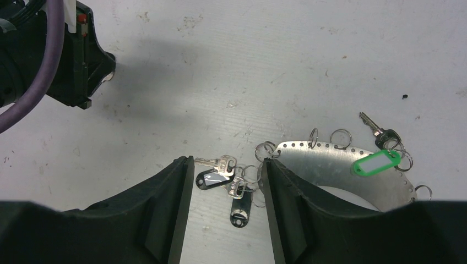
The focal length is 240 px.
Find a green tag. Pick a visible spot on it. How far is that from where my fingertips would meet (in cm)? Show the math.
Where the fingertips would meet: pixel (226, 161), depth ≈ 14.9 cm
Green tag: pixel (375, 163), depth ≈ 25.7 cm
Forward = object depth - fingertip depth = 25.7 - 14.9 = 10.8 cm
Right of the fingertips ≈ 15.8 cm
Down from the fingertips ≈ 1.6 cm
Straight-line distance = √(forward² + right² + down²) = √(10.8² + 15.8² + 1.6²) = 19.2 cm
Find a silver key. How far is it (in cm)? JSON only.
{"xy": [219, 163], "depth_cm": 29.2}
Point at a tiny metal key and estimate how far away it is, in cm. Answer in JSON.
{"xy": [385, 135], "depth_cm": 26.7}
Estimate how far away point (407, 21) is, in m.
0.279
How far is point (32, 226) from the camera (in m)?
0.034
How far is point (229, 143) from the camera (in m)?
0.293
